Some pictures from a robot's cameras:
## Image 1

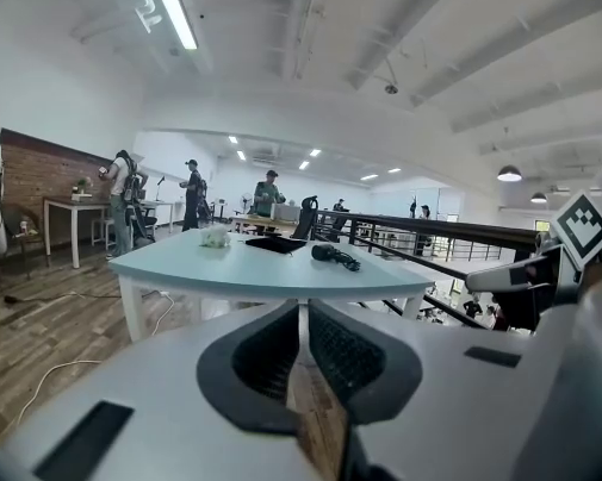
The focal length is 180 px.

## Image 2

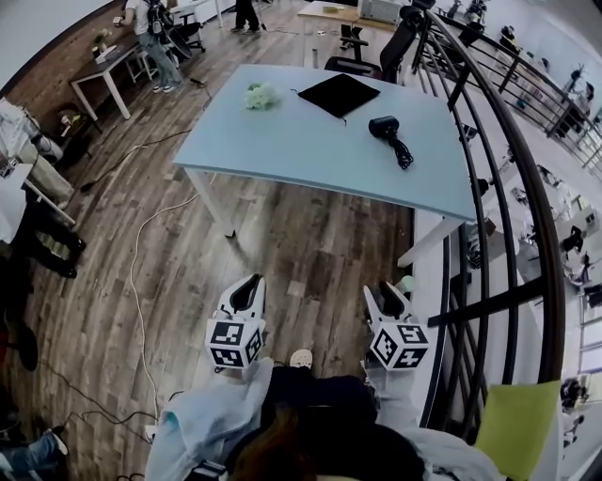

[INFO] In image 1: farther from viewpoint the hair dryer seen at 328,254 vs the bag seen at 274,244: the bag
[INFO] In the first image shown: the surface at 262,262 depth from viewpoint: 27.9 in
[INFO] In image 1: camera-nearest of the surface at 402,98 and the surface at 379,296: the surface at 379,296
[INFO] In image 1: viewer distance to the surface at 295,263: 29.8 in
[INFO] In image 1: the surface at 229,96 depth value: 95.1 in
